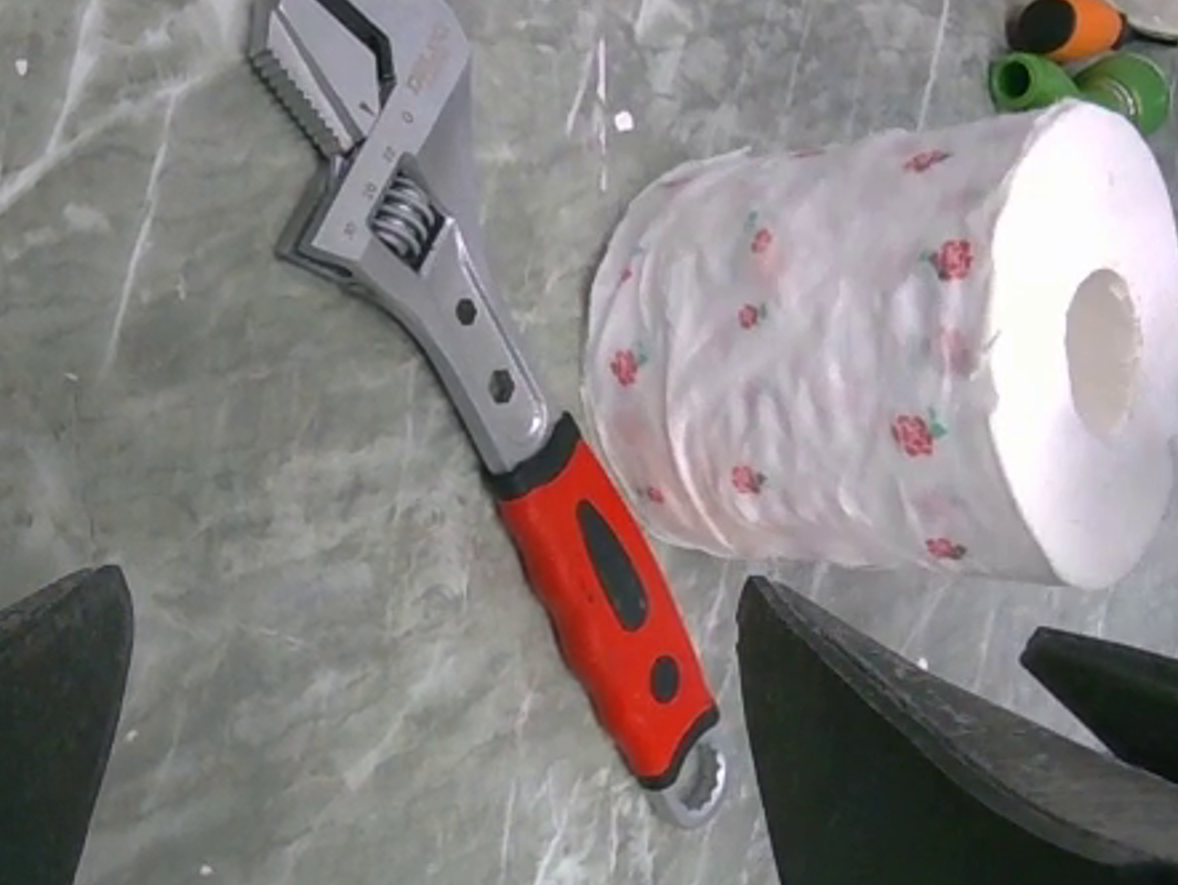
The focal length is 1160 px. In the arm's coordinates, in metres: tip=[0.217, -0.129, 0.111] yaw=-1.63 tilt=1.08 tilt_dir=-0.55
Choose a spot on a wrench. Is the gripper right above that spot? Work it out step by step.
Wrench: pixel (358, 35)
Where the gripper would land: (100, 549)
Error right in the picture: about 0.048 m
Error up in the picture: about 0.108 m
Picture right, in the arm's axes = (cos(yaw), sin(yaw)) = (cos(-1.63), sin(-1.63)) = (-0.059, -0.998)
Picture up, in the arm's axes = (-sin(yaw), cos(yaw)) = (0.998, -0.059)
Move = error right * picture right + error up * picture up = 0.048 * (-0.059, -0.998) + 0.108 * (0.998, -0.059) = (0.105, -0.054) m
Target = tip + move = (0.217, -0.129) + (0.105, -0.054) = (0.322, -0.183) m
Distance to move = sqrt(0.105^2 + (-0.054)^2) = 0.118 m
Lined up (within 0.02 m)? 0.118 >= 0.02, so no
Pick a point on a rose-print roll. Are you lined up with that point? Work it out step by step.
Rose-print roll: pixel (883, 374)
Where the gripper would land: (100, 549)
Error right in the picture: about 0.130 m
Error up in the picture: about 0.038 m
Picture right, in the arm's axes = (cos(yaw), sin(yaw)) = (cos(-1.63), sin(-1.63)) = (-0.059, -0.998)
Picture up, in the arm's axes = (-sin(yaw), cos(yaw)) = (0.998, -0.059)
Move = error right * picture right + error up * picture up = 0.130 * (-0.059, -0.998) + 0.038 * (0.998, -0.059) = (0.030, -0.132) m
Target = tip + move = (0.217, -0.129) + (0.030, -0.132) = (0.247, -0.261) m
Distance to move = sqrt(0.030^2 + (-0.132)^2) = 0.135 m
Lined up (within 0.02 m)? 0.135 >= 0.02, so no
